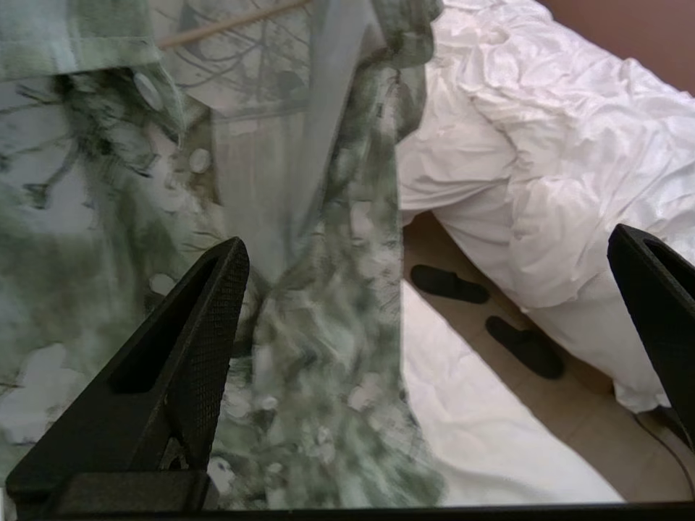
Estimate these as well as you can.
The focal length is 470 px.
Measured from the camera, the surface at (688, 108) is 132.3 cm away.
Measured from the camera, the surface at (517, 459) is 63.5 cm away.
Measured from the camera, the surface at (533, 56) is 134.9 cm away.
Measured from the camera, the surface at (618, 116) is 111.6 cm away.
